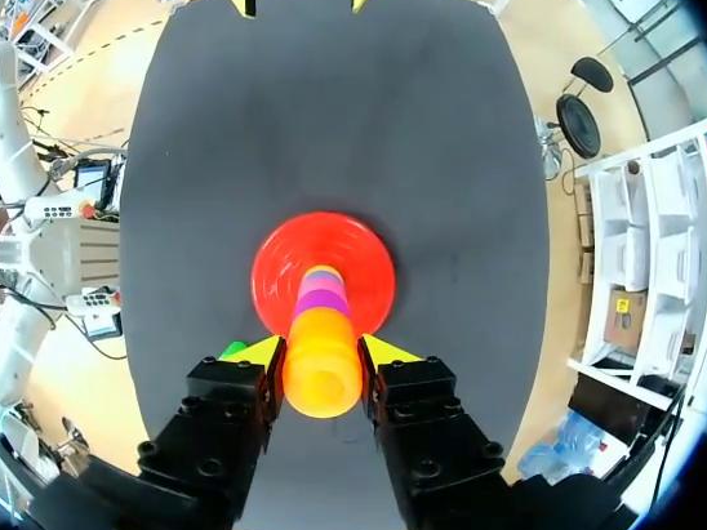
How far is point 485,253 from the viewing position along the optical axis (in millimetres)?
340

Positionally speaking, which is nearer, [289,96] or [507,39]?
[289,96]

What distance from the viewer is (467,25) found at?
0.32 meters

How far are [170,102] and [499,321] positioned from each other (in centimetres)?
59.9

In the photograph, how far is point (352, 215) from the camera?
0.33 m

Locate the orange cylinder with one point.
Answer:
(323,373)

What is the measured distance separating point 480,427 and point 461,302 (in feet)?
0.76

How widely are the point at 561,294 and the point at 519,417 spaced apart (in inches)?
44.43

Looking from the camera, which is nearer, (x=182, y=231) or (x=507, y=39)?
(x=182, y=231)

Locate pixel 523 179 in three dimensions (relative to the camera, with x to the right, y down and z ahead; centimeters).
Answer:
(25.9, -12.0, 33.9)

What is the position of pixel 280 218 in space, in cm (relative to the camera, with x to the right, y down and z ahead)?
(-8.9, -5.6, 32.2)

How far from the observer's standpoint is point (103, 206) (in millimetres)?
640

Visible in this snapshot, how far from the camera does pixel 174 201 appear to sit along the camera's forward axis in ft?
1.02

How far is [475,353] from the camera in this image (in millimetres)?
347

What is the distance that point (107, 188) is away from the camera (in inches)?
25.04

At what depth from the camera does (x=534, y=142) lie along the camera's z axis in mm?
339

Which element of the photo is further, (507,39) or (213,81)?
(507,39)

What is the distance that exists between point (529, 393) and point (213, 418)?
48.9cm
